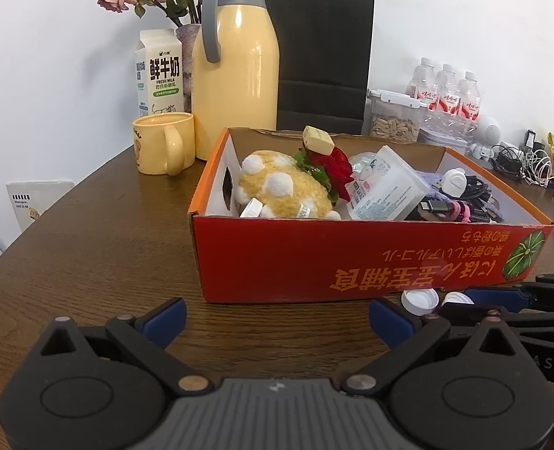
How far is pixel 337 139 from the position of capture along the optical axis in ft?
1.168

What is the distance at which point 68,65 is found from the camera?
547mm

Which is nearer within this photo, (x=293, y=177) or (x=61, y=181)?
(x=293, y=177)

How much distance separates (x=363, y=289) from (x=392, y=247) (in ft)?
0.130

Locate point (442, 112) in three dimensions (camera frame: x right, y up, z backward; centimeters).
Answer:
(37.7, 25.8, -53.9)

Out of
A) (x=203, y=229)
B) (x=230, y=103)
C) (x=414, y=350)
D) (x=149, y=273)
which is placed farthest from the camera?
(x=230, y=103)

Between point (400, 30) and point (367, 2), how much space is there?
167 mm

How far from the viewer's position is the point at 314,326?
18.2 cm

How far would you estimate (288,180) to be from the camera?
212mm

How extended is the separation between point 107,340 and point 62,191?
95.0 centimetres

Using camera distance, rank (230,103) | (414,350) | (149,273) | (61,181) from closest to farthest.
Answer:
(414,350) < (149,273) < (230,103) < (61,181)

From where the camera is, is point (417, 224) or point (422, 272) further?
point (422, 272)

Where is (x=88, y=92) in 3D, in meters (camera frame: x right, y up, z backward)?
(-0.513, 0.363, -0.595)

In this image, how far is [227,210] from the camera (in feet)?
0.777

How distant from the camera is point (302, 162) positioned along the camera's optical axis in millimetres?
237

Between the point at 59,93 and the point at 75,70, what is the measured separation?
0.312ft

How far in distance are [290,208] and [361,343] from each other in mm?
109

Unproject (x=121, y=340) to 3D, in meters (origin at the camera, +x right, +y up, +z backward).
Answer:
(-0.048, -0.035, -0.073)

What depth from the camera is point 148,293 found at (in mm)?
198

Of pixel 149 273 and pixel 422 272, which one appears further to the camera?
pixel 149 273

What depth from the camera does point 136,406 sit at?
0.151 ft

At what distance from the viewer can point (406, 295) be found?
0.634 feet

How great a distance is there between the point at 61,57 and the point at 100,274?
2.513 ft
